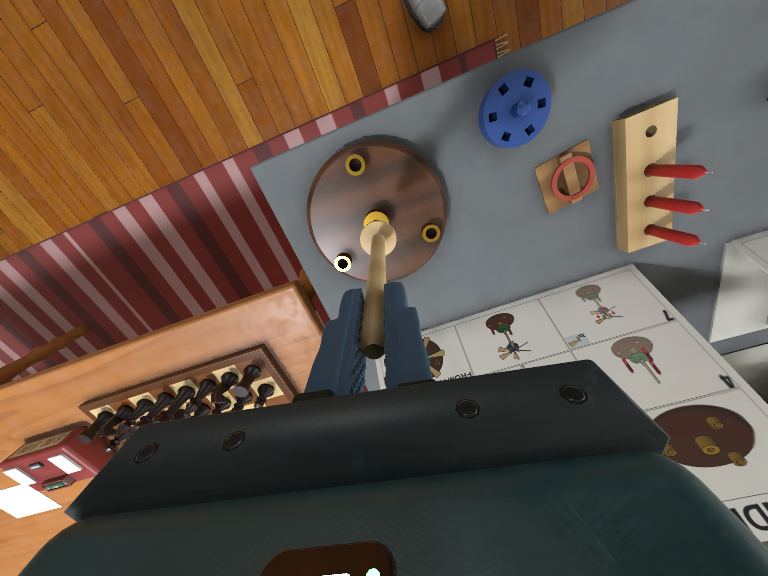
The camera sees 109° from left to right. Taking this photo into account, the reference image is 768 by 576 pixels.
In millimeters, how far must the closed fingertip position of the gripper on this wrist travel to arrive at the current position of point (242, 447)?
102

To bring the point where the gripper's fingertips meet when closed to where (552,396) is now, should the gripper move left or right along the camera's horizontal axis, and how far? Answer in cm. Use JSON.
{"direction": "right", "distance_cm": 3.8}

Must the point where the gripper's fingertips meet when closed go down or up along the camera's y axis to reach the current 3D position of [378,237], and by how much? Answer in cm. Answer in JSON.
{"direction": "up", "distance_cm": 5.2}

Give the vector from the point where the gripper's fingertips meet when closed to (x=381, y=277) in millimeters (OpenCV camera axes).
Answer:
(3, -14, 14)

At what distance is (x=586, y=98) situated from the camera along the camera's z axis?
0.326 metres

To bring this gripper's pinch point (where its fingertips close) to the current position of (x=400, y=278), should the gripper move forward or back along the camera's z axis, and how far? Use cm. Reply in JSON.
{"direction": "forward", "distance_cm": 25.4}

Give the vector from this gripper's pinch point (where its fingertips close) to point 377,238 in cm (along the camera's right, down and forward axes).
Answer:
(-0.1, -5.0, 8.6)

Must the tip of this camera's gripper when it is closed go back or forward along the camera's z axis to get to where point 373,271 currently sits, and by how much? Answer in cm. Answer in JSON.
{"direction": "forward", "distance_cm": 2.1}

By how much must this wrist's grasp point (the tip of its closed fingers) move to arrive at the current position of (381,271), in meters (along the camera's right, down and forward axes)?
(0.003, -0.018, 0.022)

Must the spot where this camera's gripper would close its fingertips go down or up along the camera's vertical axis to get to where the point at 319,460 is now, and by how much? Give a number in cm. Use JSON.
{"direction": "down", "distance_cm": 2.5}

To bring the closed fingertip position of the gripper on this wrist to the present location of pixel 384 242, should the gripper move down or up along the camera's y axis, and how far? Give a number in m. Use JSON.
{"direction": "up", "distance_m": 0.047}

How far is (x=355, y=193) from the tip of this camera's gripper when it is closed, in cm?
23.6

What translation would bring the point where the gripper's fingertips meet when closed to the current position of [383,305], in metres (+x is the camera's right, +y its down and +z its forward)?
(0.004, 0.002, -0.015)

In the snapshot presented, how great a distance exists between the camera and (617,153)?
344mm

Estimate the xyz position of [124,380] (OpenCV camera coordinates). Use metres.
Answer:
(-0.484, 0.173, 0.512)

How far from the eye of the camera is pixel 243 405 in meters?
0.519

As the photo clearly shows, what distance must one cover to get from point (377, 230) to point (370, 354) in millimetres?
160

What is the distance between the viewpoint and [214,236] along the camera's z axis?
45.25 inches
